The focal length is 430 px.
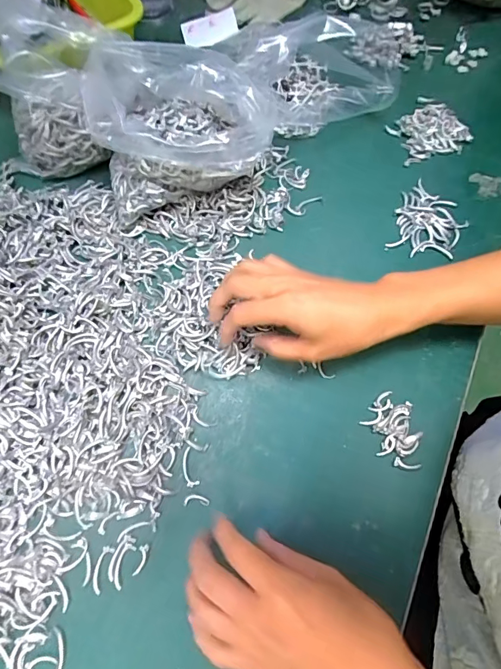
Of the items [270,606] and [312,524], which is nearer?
[270,606]

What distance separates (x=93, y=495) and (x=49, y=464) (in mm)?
43

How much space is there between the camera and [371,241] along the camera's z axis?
0.430 meters

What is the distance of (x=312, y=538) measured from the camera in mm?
314

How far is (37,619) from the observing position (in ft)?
0.956

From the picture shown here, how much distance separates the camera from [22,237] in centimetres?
42.3

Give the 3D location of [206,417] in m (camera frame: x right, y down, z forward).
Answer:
(-0.036, 0.068, 0.354)

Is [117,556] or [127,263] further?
[127,263]

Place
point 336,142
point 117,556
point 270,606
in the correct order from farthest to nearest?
point 336,142 → point 117,556 → point 270,606

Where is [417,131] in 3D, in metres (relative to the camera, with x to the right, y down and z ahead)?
(0.187, -0.228, 0.483)

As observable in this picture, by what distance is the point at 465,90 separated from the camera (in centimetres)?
52.6

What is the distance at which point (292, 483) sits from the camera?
33.3 cm

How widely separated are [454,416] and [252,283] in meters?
0.195

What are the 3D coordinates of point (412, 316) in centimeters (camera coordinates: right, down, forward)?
(11.5, -1.3, 30.7)

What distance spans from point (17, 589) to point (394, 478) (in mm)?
281

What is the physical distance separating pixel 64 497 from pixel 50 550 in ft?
0.119

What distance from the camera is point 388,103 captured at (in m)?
0.481

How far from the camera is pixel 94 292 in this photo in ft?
1.303

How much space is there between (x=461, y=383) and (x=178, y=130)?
33.6 centimetres

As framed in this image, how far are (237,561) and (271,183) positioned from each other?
366 mm

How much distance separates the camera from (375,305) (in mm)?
305

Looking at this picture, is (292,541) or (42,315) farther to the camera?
(42,315)

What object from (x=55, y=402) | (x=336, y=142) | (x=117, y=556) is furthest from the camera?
(x=336, y=142)
